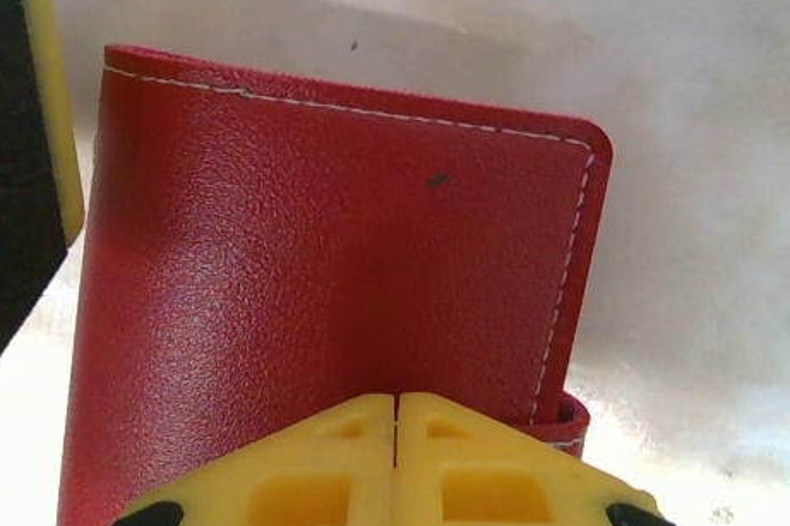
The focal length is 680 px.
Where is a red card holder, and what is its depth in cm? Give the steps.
Pixel: (307, 245)
Edge pixels: (79, 310), (567, 358)
Size in pixels = √((567 − 79)² + (358 − 310)²) = 490 px
Actual size ≈ 7.3 cm
Depth = focal length × actual size ÷ size in pixels = 680 × 7.3 ÷ 490 = 10.1 cm
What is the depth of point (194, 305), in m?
0.094
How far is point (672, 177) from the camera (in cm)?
10.8
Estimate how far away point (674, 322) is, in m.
0.112
